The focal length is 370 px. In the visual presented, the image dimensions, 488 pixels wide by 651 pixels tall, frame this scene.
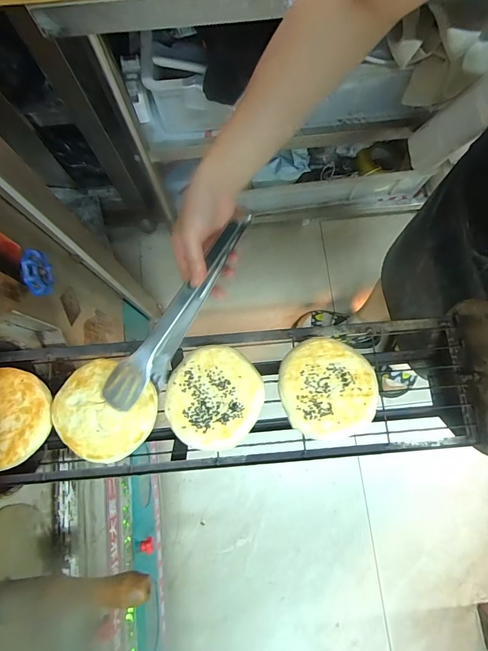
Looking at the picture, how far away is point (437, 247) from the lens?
616 millimetres

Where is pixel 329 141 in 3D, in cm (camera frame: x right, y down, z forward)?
(17.7, -38.0, 77.0)

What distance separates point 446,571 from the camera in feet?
3.314

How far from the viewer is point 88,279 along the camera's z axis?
2.155 feet

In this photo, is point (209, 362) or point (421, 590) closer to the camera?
point (209, 362)

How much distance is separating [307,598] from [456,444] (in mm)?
819

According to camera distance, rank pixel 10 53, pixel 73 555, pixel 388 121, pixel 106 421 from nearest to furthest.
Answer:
1. pixel 106 421
2. pixel 73 555
3. pixel 10 53
4. pixel 388 121

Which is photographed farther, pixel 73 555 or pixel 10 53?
pixel 10 53

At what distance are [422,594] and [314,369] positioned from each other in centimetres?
95.4

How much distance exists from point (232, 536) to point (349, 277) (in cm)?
84.0

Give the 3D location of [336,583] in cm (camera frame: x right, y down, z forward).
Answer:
(25.1, 70.0, 100.8)

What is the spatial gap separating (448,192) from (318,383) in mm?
363

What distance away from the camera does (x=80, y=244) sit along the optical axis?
1.889 feet

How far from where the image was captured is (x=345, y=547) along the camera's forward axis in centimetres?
103.1

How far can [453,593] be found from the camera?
99.7 cm

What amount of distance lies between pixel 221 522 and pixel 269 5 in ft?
3.719

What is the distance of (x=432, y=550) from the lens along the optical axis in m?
1.027

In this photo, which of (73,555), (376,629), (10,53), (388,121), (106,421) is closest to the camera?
(106,421)

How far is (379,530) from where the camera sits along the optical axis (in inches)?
41.28

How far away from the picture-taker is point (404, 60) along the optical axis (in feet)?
2.004

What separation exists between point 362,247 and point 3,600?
1.142 metres

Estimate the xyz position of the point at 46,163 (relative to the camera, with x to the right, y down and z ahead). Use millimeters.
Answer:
(-474, -387, 889)

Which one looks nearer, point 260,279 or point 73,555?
point 73,555
